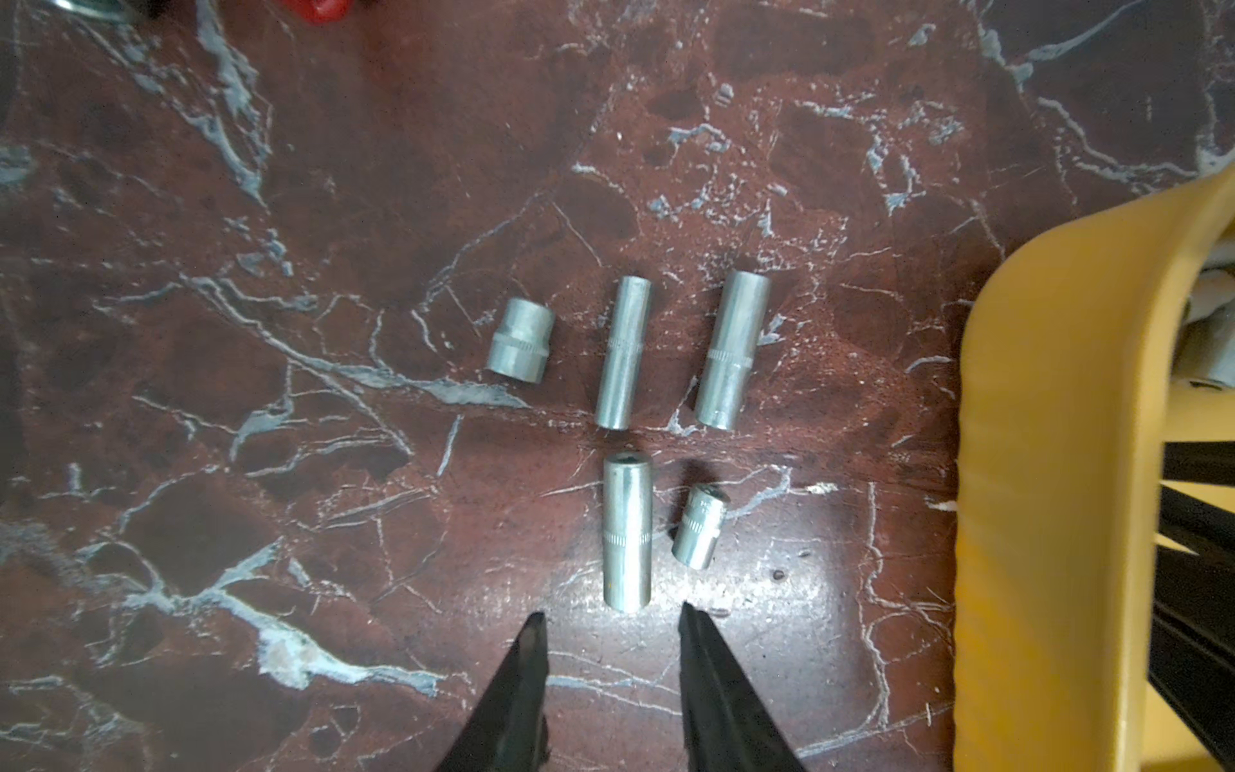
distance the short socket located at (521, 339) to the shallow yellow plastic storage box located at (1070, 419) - 15 centimetres
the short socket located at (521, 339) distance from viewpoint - 13 centimetres
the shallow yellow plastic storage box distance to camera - 11 centimetres
